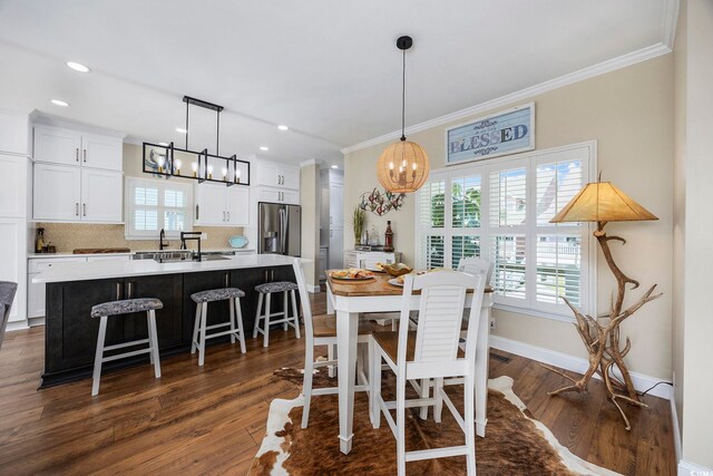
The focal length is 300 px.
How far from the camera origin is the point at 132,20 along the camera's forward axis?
6.94 ft

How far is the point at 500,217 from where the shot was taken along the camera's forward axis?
325 centimetres

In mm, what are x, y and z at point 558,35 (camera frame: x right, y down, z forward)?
(1502, -1507, 2246)

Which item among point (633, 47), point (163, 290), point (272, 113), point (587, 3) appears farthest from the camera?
point (272, 113)

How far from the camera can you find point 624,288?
2354mm

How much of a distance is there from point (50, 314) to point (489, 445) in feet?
11.1

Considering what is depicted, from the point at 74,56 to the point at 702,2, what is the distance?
13.8ft

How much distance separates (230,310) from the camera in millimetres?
3428

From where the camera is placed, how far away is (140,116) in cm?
380

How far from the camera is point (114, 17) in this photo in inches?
82.2

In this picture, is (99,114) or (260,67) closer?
(260,67)

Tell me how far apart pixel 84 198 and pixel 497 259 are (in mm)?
5509

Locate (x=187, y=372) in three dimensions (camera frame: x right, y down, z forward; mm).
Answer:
(-1491, 1191, 2670)

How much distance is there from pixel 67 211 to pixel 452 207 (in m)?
5.14

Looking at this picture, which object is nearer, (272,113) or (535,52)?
(535,52)

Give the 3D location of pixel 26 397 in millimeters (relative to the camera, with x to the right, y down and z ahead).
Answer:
(-2420, 1167, 2215)

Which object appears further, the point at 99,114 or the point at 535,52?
the point at 99,114

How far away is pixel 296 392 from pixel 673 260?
118 inches

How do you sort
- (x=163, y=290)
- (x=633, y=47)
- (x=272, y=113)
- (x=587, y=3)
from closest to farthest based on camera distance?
(x=587, y=3), (x=633, y=47), (x=163, y=290), (x=272, y=113)

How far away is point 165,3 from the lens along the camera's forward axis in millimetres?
1960

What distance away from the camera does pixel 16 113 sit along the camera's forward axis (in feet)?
11.9

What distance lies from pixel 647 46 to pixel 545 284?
2.08 metres

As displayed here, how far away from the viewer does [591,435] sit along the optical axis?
189 centimetres
